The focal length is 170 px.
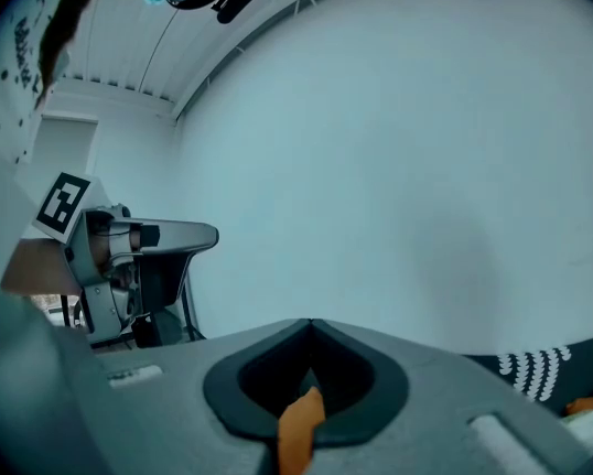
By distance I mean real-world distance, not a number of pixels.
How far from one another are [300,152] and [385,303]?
0.663 meters

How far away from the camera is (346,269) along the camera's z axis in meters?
0.555

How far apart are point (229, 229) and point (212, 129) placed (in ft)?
2.949

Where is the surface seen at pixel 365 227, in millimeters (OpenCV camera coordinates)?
(224, -32, 512)

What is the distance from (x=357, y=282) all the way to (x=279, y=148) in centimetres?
67.2

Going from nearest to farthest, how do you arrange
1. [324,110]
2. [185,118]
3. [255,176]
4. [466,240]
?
[466,240] → [324,110] → [255,176] → [185,118]

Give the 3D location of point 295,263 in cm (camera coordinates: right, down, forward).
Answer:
(-0.3, 11.0, 68.5)

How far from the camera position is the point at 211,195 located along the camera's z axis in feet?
3.674

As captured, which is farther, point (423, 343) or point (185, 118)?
point (185, 118)

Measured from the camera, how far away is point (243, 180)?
0.889 m

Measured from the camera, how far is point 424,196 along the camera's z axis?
396mm

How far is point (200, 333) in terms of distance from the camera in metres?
1.453

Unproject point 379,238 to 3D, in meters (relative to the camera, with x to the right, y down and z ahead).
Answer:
(0.261, 0.004, 0.485)

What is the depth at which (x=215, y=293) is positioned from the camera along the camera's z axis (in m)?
1.137

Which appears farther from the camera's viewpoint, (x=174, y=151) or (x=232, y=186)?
(x=174, y=151)

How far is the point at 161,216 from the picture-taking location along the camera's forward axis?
5.376ft

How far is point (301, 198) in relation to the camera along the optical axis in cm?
65.9

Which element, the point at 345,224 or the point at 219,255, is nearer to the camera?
the point at 345,224

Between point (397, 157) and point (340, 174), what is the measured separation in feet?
0.665

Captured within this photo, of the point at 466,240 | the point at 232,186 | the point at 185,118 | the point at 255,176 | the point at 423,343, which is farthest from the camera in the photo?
the point at 185,118

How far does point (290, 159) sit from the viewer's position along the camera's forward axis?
68.7cm

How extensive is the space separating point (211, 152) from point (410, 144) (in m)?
1.304

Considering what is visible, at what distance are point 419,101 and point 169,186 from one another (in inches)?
91.65
